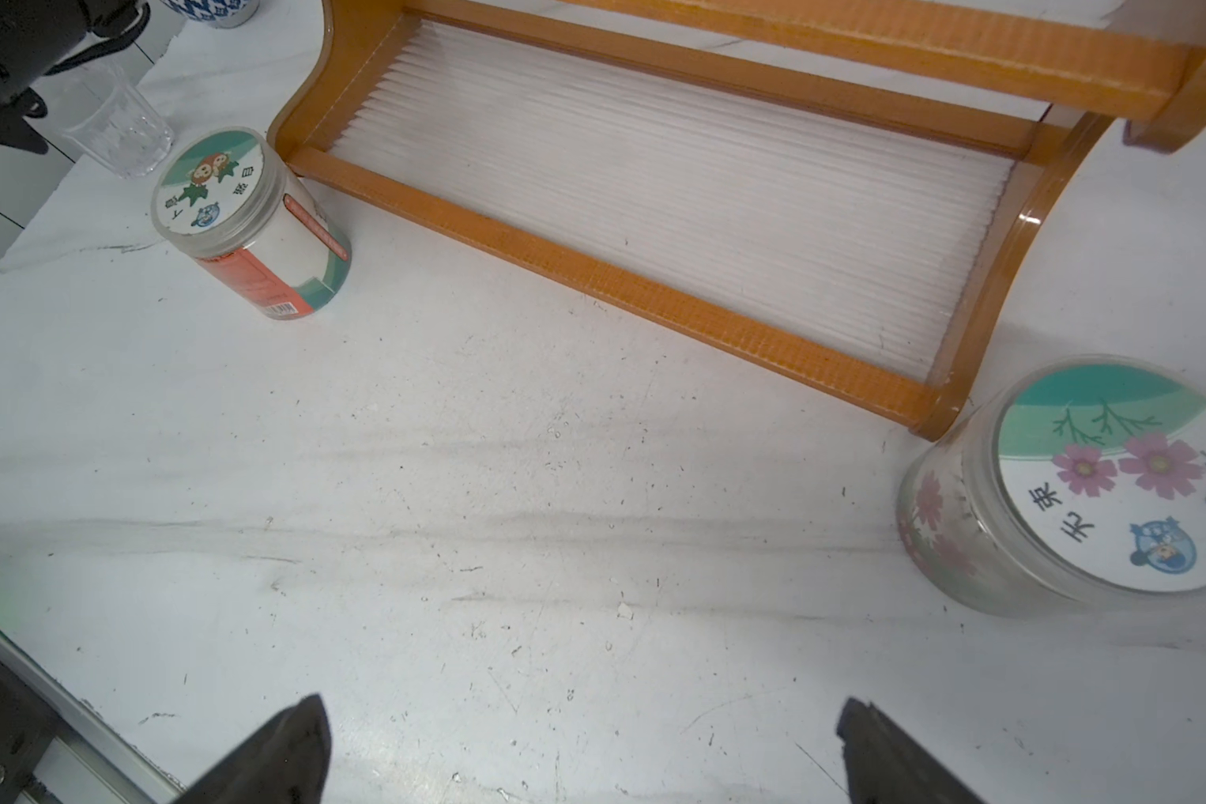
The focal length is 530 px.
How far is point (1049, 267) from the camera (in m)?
0.294
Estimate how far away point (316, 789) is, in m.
0.092
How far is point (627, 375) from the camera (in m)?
0.324
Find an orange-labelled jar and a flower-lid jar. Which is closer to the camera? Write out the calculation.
Orange-labelled jar: pixel (252, 222), depth ≈ 32.3 cm
Flower-lid jar: pixel (1083, 484), depth ≈ 18.1 cm
Comparison: 18.1 < 32.3
Closer to the camera: flower-lid jar
